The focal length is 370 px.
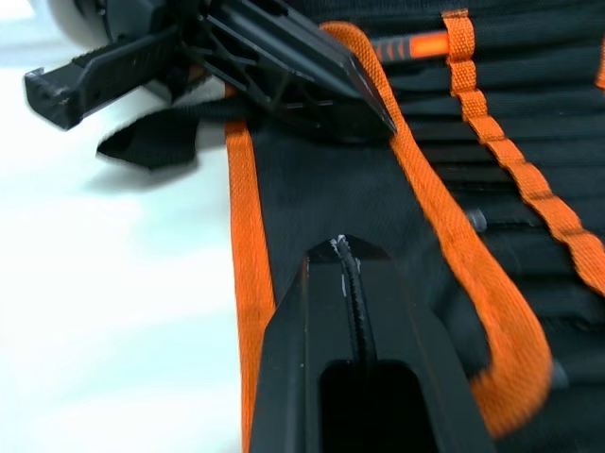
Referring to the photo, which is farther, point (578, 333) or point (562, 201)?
point (562, 201)

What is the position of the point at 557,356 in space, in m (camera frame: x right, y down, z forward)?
(0.055, 0.028, 0.078)

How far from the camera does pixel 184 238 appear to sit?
11.1 cm

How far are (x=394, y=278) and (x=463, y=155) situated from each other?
72 millimetres

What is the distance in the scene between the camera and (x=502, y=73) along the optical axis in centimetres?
14.7

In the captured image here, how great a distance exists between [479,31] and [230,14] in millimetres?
99

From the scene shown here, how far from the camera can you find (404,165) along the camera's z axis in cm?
12.2

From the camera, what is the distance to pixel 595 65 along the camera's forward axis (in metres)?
0.148

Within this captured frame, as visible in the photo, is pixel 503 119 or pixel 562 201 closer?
pixel 562 201

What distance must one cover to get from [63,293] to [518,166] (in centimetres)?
14.2

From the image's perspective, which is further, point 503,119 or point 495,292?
point 503,119

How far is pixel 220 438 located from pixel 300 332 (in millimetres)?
36

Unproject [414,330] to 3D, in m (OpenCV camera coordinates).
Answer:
(0.019, 0.018, 0.062)

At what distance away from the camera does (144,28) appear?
0.113 metres

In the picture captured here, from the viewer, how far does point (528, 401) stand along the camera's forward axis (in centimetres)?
7.3

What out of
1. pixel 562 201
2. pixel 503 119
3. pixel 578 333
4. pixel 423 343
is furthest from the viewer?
pixel 503 119

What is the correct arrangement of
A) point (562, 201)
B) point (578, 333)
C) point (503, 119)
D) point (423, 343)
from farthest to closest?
point (503, 119) > point (562, 201) > point (578, 333) > point (423, 343)

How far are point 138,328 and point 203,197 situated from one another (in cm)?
4.5

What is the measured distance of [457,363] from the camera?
0.197 ft

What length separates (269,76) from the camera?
0.120m

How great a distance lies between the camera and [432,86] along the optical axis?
0.147 m

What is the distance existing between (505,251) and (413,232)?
24 millimetres

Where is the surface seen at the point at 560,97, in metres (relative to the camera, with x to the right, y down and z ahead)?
(0.103, -0.050, 0.146)
